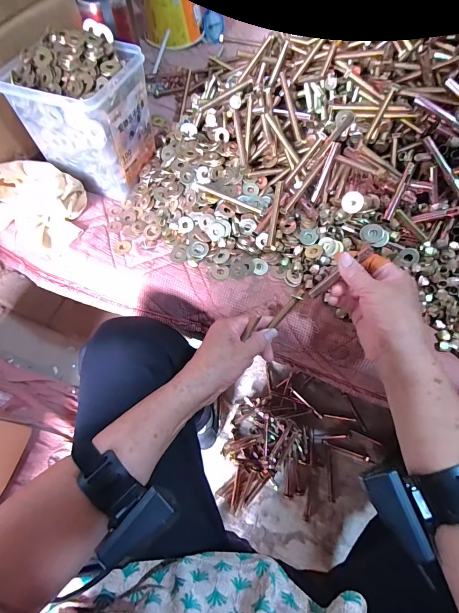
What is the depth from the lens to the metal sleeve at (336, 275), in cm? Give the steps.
Edge pixels: (309, 297), (370, 246)
True size across the line of sight ≈ 9.1 cm
Size in pixels = √((370 − 309)² + (297 − 246)²) = 80 px
Focal length ≈ 320 px
Distance = focal length × true size / size in pixels = 320 × 9.1 / 80 = 36.4 cm
